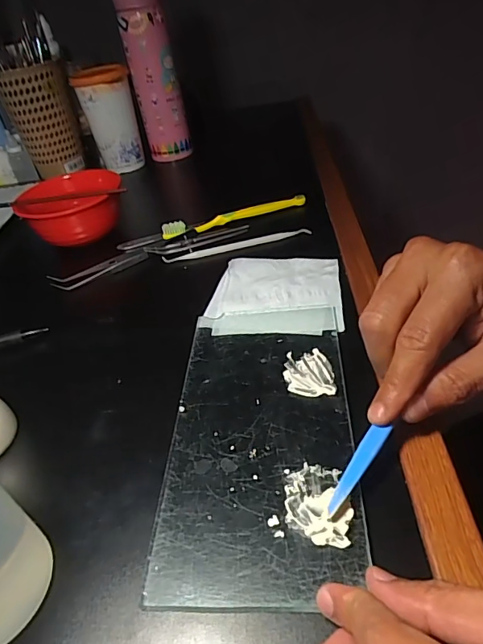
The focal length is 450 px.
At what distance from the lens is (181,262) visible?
42.5cm

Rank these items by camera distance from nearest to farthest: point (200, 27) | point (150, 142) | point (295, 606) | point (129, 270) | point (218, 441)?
1. point (295, 606)
2. point (218, 441)
3. point (129, 270)
4. point (150, 142)
5. point (200, 27)

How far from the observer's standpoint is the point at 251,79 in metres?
1.108

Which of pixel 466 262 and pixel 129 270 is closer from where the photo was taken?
pixel 466 262

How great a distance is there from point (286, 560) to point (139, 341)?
198mm

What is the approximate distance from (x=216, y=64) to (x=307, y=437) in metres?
1.041

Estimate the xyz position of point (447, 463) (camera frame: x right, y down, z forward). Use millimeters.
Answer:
(103, 71, 226)

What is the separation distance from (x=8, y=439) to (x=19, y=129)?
20.18 inches

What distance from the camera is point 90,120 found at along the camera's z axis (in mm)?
602

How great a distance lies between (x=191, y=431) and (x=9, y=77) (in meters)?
0.552

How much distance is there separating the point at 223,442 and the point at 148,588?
8.0cm

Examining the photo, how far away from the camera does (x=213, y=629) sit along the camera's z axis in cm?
18.5

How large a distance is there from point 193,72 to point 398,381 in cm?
105.8

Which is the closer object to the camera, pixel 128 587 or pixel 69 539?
pixel 128 587

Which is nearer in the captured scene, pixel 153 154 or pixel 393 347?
pixel 393 347

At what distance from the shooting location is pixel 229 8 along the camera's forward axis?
0.893 m

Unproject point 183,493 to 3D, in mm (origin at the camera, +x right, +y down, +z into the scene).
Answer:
(-30, 89, 233)

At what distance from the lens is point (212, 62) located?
1.039m

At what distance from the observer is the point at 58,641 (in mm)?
192

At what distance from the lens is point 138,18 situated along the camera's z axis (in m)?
0.560

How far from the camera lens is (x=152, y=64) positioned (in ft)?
1.907

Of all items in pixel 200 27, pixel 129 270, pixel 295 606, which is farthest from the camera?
pixel 200 27

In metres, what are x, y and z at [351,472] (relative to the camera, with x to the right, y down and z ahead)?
(0.053, 0.072, 0.215)
